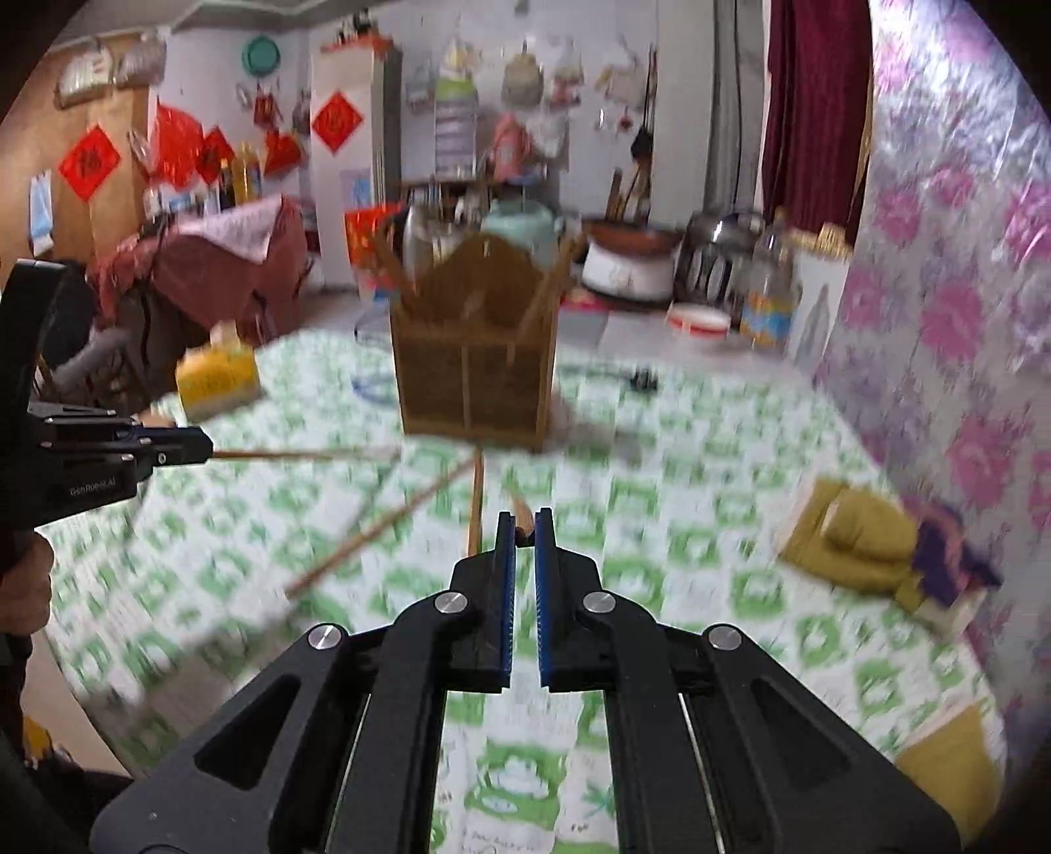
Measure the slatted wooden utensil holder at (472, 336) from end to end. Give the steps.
Physical size ≈ 19.7 cm
Edges: (458, 438), (488, 235)
Apparent size = √((488 - 458)² + (438 - 235)²) = 205 px
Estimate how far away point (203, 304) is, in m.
1.24
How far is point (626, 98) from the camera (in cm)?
173.5
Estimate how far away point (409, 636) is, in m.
0.07
